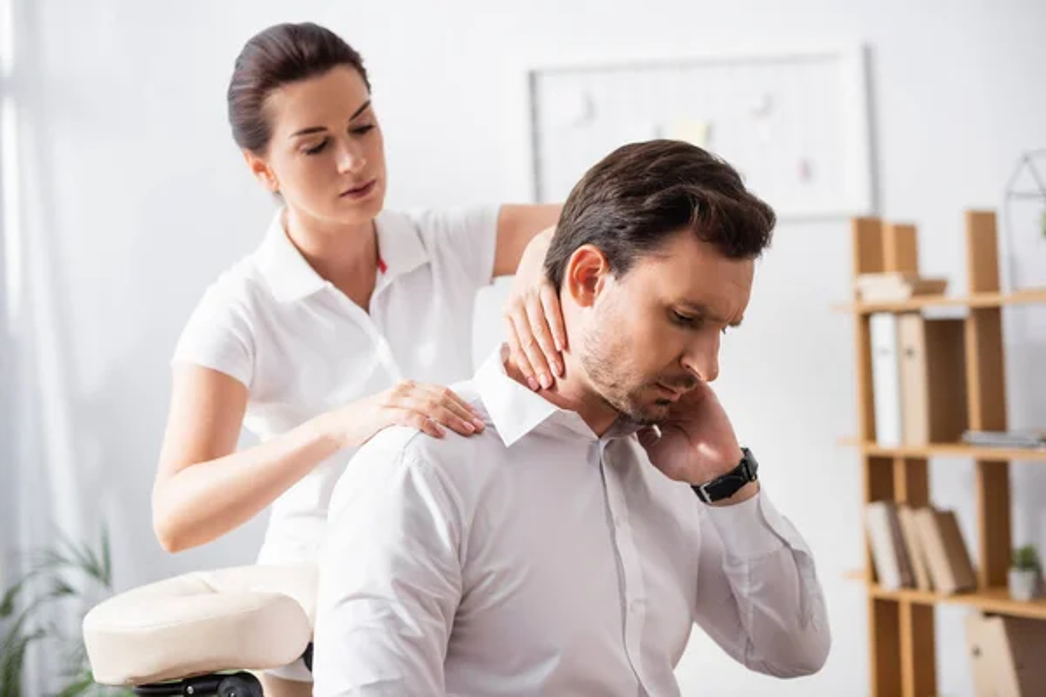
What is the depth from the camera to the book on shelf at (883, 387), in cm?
346.1
